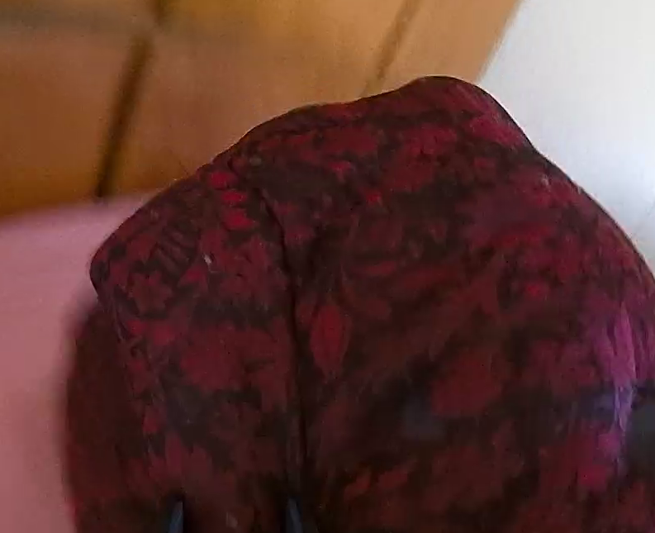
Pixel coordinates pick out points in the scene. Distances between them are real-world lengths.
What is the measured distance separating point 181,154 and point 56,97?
0.535 ft

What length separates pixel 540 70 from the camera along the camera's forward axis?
0.930 m

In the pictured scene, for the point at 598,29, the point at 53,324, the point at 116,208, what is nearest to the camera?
the point at 53,324

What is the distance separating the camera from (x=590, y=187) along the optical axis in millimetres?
957

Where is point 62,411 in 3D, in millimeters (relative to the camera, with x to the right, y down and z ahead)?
(-130, 68, 221)

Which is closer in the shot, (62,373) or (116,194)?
(62,373)

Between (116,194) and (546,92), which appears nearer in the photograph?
(116,194)

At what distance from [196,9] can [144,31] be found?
53 millimetres

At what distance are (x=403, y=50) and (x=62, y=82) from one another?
491 millimetres

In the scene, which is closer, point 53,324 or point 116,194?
point 53,324

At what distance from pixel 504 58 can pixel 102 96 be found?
33.06 inches

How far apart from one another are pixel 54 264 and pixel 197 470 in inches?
10.20

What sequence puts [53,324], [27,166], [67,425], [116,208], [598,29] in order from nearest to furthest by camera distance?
1. [67,425]
2. [53,324]
3. [27,166]
4. [116,208]
5. [598,29]

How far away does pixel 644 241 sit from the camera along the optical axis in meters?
0.924

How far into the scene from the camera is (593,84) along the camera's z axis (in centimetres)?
89.1

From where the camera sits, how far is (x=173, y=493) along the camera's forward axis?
0.108m

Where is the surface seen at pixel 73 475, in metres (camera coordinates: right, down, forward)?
(-0.113, 0.091, 0.195)

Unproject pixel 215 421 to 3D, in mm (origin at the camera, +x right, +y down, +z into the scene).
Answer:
(-27, 37, 117)

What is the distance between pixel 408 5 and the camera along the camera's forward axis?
62.2 centimetres

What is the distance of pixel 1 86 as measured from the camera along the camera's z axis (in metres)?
0.296

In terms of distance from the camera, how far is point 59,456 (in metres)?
0.200

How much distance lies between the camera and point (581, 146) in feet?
3.100

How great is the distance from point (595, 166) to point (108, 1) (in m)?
0.928
